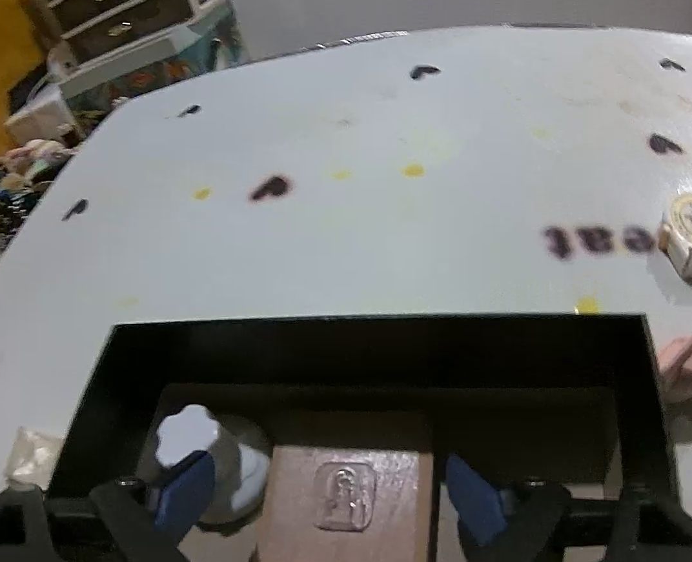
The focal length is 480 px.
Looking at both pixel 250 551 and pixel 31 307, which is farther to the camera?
pixel 31 307

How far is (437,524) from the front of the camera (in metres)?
0.16

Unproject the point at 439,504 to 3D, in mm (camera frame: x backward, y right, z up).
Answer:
(-164, 36, -83)

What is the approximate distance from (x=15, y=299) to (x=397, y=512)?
35.5 centimetres

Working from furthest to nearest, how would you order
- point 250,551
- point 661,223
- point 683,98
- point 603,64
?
point 603,64
point 683,98
point 661,223
point 250,551

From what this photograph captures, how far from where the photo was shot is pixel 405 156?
1.057 feet

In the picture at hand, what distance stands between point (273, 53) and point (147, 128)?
71.1 cm

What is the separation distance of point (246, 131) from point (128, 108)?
0.26m

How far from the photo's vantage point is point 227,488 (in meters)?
0.17

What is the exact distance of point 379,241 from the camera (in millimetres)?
272

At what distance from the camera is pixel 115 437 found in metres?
0.17

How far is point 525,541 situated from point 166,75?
0.97 metres

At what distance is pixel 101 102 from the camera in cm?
88.9

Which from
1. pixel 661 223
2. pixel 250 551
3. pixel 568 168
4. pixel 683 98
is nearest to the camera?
pixel 250 551

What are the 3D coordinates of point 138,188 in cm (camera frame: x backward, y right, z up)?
(-39.1, -18.1, 8.6)

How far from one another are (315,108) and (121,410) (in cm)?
31.3

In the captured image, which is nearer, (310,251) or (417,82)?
(310,251)

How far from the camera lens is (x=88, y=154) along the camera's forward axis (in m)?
0.49

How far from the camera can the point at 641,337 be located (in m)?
0.12

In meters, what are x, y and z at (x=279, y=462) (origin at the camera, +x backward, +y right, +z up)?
(-0.175, -0.026, -0.070)

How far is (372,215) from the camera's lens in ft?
0.95

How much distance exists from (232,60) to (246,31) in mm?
109

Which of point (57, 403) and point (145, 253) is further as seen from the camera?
point (145, 253)
